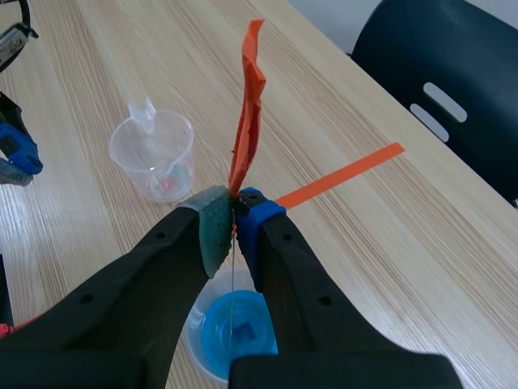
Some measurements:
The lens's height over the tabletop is 0.362 meters.
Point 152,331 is 0.277 meters above the tabletop.
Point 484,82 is 0.031 meters above the tabletop.
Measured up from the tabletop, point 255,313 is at 0.030 meters.
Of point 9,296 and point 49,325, point 49,325 is higher.
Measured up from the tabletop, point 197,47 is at 0.000 meters.
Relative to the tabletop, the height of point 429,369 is 0.311 meters.
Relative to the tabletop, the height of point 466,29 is 0.064 meters.
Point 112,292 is 0.294 meters above the tabletop.
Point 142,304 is 0.285 meters above the tabletop.
